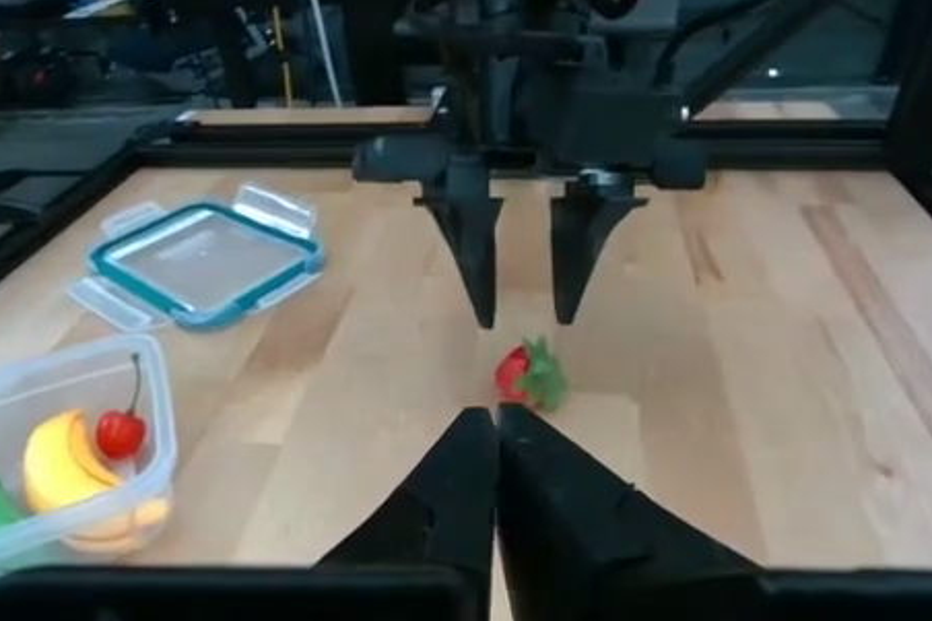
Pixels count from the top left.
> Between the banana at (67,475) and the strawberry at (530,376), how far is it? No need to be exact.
Roughly 229mm
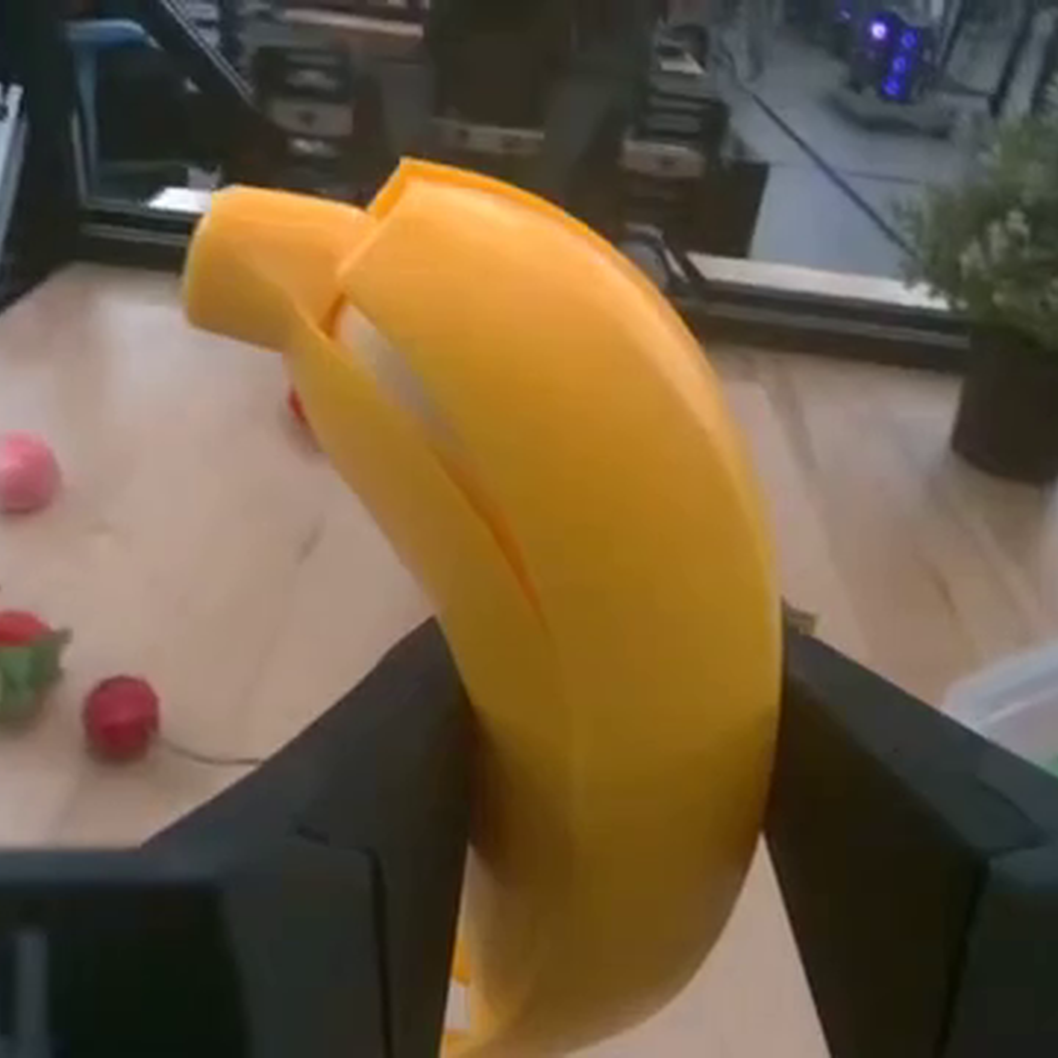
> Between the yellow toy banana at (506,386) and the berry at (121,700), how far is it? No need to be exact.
Roughly 271mm
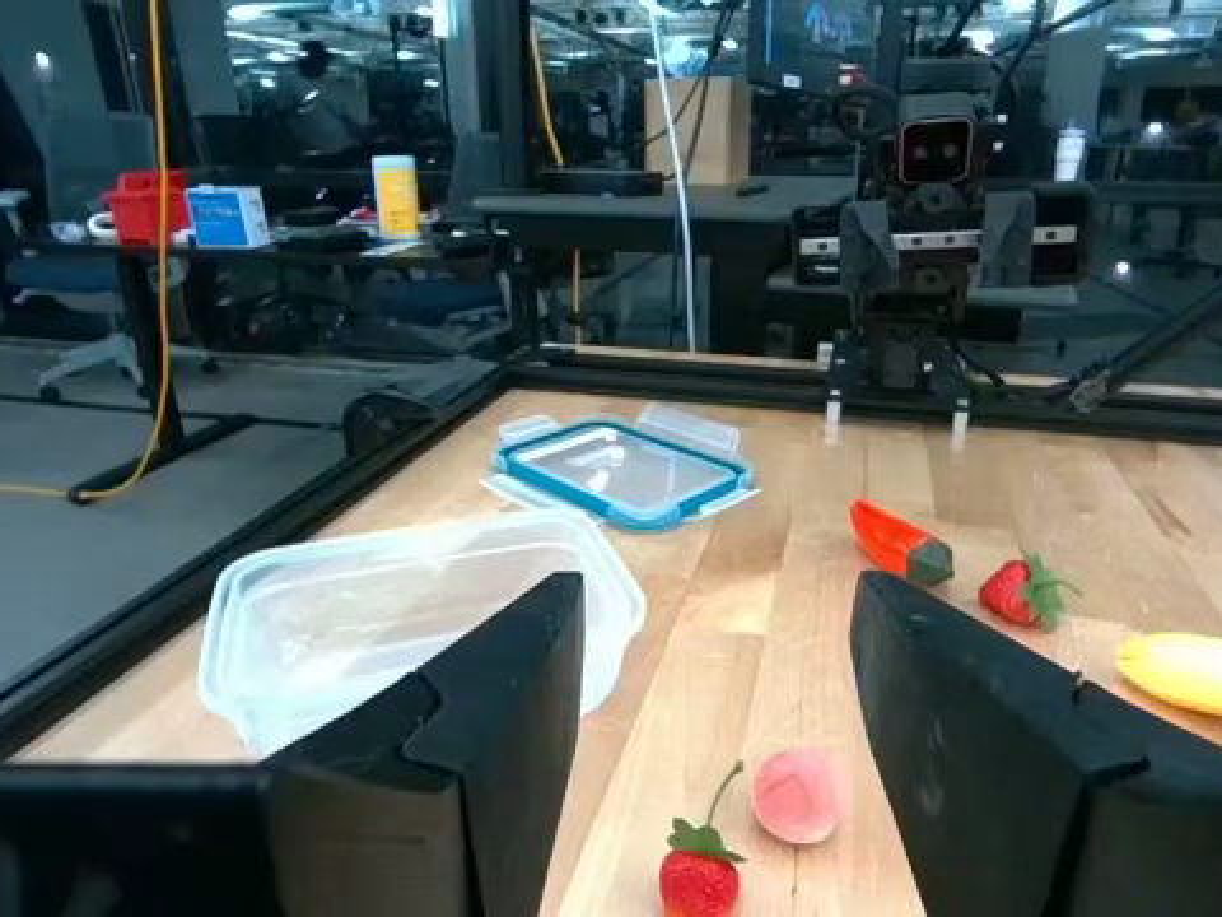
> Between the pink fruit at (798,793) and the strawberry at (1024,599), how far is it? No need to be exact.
Roughly 184mm
